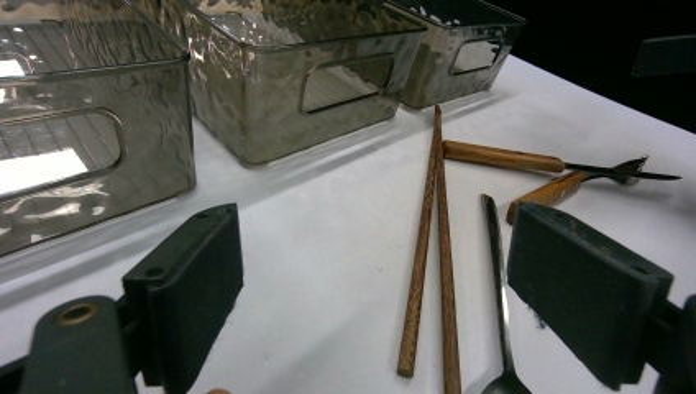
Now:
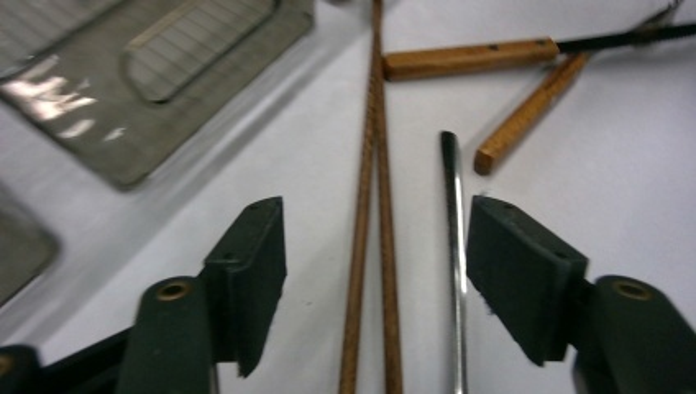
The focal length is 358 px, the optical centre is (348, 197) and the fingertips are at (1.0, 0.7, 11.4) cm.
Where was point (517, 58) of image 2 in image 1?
[537, 163]
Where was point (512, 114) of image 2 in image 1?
[535, 190]
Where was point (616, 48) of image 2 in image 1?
[604, 177]
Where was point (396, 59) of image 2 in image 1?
[452, 144]
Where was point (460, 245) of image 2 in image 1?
[503, 265]
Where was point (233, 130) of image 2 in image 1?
[331, 156]
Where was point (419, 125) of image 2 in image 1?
[467, 186]
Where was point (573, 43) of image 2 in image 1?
[575, 165]
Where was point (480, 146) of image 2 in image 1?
[511, 205]
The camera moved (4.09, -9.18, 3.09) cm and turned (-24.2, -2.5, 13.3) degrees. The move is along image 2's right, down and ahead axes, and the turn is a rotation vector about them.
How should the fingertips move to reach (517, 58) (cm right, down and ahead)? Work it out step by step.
Same point in image 1: (537, 163)
Lens distortion: small
Corrected for the turn = (537, 163) rotated by (24.2, 2.5, -13.3) degrees = (558, -67)
Shift in y = -67 - 58 = -125 px
Pixels from centre = -67 - 197 = -264 px
Depth = (focal length * move down - pixels from centre * move ahead) / shift = (358 * (-9.18) - (-264) * 3.09) / (-125) = (-3286.44 - (-815.76)) / (-125) = -2470.68 / (-125) = 19.8 cm
Right of the camera ~ 9.5 cm
Down from the camera ~ -7.8 cm
From the fingertips = (right, down, depth) - fingertips = (9.5, -7.8, 19.8) - (1.0, 0.7, 11.4) = (8.5, -8.5, 8.4) cm
Is that point where the fingertips would close? no
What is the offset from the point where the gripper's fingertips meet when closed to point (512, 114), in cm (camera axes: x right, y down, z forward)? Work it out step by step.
Same point in image 1: (535, 190)
Lens distortion: small
Corrected for the turn = (535, 190) rotated by (24.2, 2.5, -13.3) degrees = (556, -29)
Shift in y = -29 - 114 = -143 px
Pixels from centre = -29 - 197 = -226 px
Depth = (focal length * move down - pixels from centre * move ahead) / shift = (358 * (-9.18) - (-226) * 3.09) / (-143) = (-3286.44 - (-698.34)) / (-143) = -2588.1 / (-143) = 18.1 cm
Right of the camera = (x - centre x) * depth / focal length = (512 - 348) * 18.1 / 358 = 8.3 cm
Down from the camera = (y - centre y) * depth / focal length = (114 - 197) * 18.1 / 358 = -4.2 cm
From the fingertips = (right, down, depth) - fingertips = (8.3, -4.2, 18.1) - (1.0, 0.7, 11.4) = (7.3, -4.9, 6.7) cm
Is that point where the fingertips would close? no
